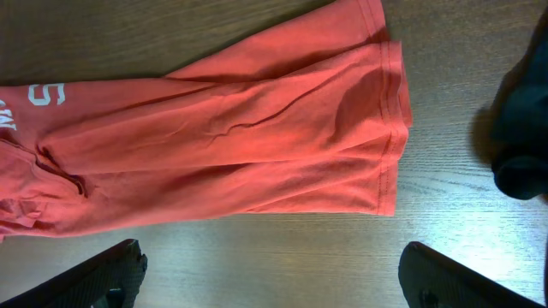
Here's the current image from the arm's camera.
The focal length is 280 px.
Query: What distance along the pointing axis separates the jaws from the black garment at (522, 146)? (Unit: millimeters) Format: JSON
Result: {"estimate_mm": 131}
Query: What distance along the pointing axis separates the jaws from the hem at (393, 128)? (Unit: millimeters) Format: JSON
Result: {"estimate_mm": 130}
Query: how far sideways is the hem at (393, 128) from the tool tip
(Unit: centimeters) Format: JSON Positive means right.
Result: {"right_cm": 9.3}
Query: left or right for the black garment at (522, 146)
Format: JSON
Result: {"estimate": "right"}
